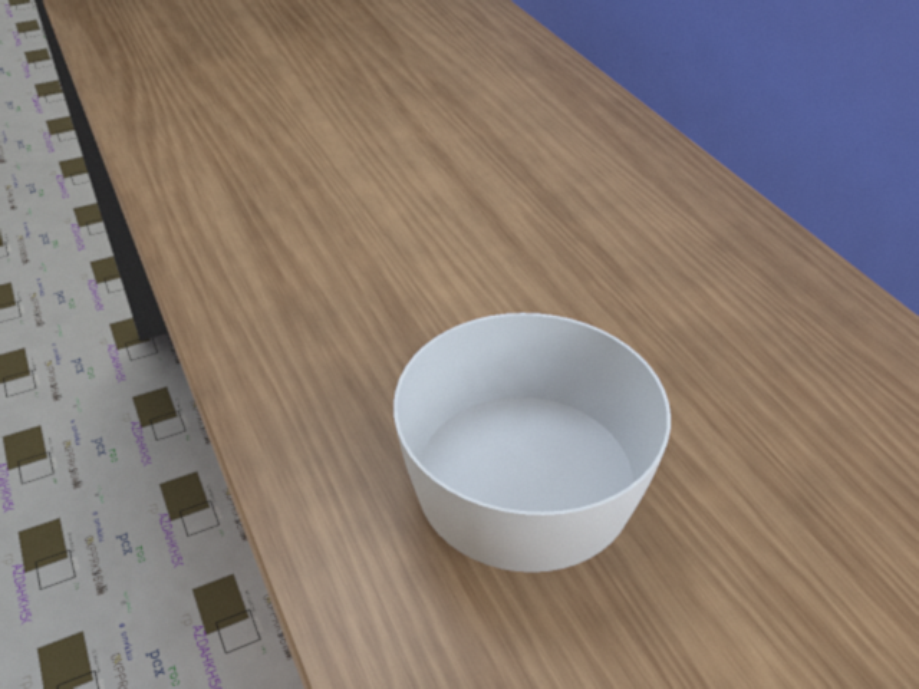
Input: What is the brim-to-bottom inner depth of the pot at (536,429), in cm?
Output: 6.5
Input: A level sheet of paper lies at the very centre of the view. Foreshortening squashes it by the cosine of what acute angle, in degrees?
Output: 47
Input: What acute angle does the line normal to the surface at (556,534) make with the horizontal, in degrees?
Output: 9
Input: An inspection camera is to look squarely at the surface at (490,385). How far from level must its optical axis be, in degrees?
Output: 11
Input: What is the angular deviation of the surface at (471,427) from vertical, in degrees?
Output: 90
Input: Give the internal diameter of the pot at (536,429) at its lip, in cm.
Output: 15.5
